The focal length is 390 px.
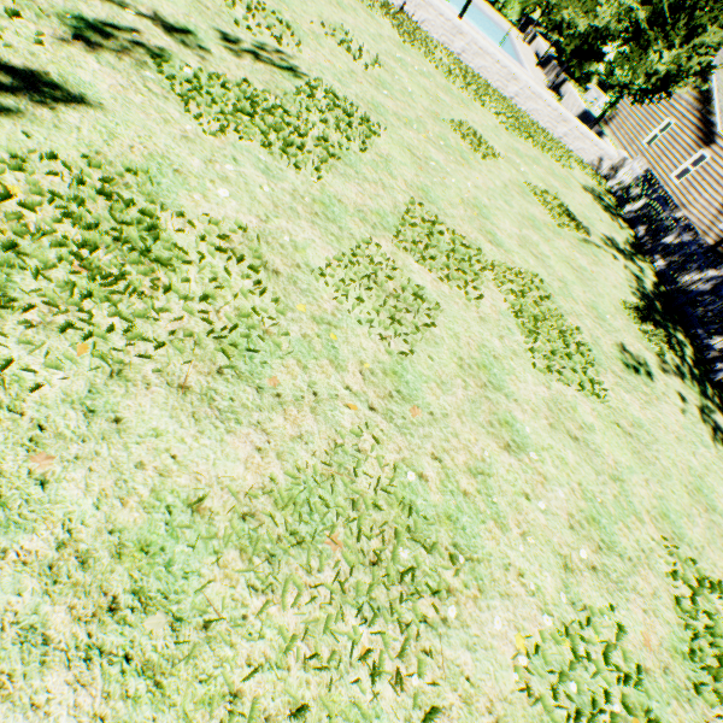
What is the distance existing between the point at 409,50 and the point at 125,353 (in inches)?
500

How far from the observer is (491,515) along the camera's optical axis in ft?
11.1

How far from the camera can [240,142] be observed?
451cm

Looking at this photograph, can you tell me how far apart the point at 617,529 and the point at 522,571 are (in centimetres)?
170

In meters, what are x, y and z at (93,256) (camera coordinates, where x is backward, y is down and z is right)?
(-2.75, -0.75, -1.93)

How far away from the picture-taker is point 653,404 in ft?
21.2

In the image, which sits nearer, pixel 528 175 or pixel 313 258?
pixel 313 258

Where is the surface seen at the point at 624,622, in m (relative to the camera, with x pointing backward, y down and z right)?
(-3.51, 2.37, 2.39)

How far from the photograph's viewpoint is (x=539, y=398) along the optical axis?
15.7 feet

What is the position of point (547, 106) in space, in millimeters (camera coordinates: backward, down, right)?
(-14669, -9518, 6945)

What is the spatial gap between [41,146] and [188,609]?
363cm

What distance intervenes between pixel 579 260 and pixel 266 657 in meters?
9.21

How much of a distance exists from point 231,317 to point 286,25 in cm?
713

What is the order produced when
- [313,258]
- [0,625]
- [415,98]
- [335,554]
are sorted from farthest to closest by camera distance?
[415,98] > [313,258] > [335,554] > [0,625]

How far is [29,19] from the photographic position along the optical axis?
12.5 feet

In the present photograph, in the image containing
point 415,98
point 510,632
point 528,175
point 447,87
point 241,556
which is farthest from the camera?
point 447,87

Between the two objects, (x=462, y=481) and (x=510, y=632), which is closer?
(x=510, y=632)

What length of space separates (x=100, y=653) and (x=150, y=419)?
119 cm

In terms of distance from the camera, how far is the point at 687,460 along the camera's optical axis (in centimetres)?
595

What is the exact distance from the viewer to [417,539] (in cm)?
290

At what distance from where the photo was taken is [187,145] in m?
4.01

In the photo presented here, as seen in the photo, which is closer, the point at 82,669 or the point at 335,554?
the point at 82,669

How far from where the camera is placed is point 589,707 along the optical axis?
9.42ft
